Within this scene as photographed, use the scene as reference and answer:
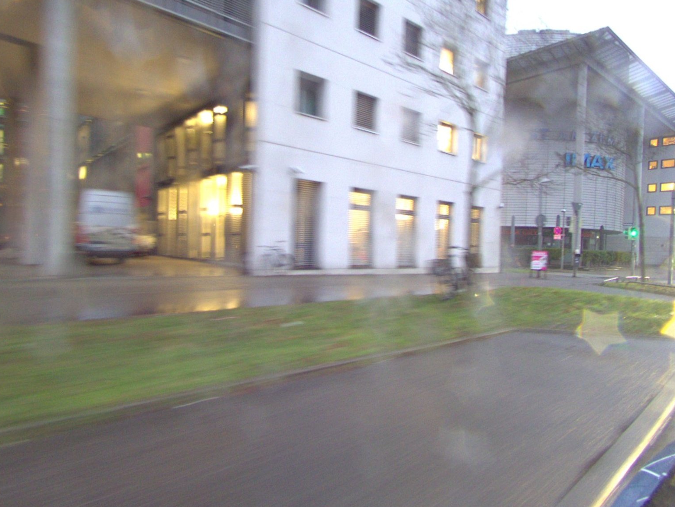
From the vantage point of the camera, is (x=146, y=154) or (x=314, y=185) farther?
(x=146, y=154)

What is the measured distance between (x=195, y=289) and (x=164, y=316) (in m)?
3.22

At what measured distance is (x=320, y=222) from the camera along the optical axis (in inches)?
613

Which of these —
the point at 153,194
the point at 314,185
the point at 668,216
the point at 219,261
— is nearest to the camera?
the point at 314,185

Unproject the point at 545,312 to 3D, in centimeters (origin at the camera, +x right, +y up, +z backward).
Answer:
(420, -115, -933)

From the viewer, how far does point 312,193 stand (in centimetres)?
1572

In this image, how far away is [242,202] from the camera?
17354 mm

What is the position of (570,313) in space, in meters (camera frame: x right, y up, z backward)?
(4.74, -1.18, -9.43)

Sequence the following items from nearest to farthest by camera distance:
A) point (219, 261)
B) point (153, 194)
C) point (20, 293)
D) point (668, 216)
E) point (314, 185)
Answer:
point (20, 293) → point (314, 185) → point (219, 261) → point (153, 194) → point (668, 216)

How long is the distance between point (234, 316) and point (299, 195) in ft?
30.6

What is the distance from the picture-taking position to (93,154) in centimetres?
3493

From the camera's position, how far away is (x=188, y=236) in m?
21.3

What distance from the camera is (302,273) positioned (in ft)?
48.0

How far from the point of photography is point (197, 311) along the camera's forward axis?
6.70 m

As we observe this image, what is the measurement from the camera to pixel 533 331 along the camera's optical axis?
25.9 feet

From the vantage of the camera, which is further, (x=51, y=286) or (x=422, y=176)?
(x=422, y=176)

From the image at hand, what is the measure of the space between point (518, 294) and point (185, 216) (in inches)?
619

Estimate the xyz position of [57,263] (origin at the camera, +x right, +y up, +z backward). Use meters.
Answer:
(-6.99, -0.24, -10.44)

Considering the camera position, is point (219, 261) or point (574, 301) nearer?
point (574, 301)

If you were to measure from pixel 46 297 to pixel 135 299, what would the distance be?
4.78 feet

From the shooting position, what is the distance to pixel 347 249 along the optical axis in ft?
53.0

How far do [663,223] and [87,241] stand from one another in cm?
6843

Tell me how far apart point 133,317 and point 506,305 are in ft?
23.6
